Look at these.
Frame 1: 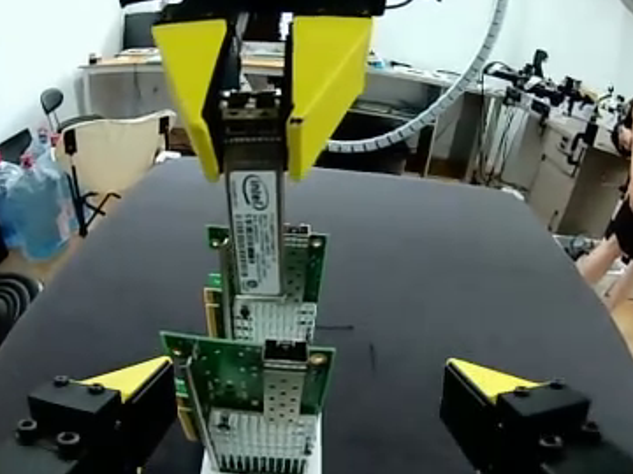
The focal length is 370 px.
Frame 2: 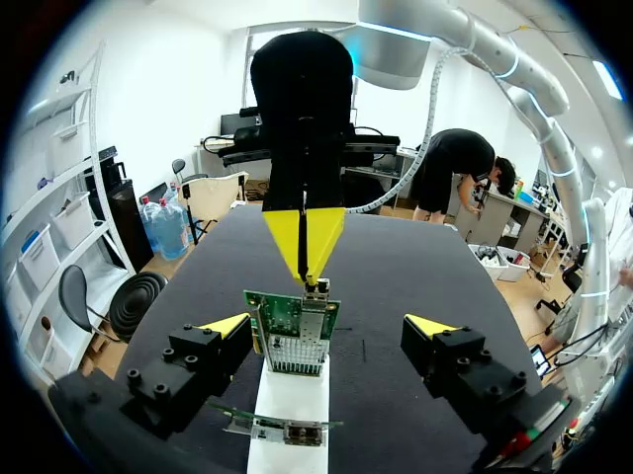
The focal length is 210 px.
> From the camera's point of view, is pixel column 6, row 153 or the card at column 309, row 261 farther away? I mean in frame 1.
It would be pixel column 6, row 153.
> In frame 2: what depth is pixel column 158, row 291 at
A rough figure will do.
Estimated at 2 feet.
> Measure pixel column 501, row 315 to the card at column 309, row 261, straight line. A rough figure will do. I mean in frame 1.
Best guess: 1 foot.
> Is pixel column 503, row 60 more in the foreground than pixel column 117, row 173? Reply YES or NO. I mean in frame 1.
NO
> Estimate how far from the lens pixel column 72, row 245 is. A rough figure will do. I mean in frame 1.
5 feet, roughly.
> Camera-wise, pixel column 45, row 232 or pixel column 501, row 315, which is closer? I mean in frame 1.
That's pixel column 501, row 315.
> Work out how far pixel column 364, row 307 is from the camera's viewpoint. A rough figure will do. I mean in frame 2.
Depth: 1 foot.
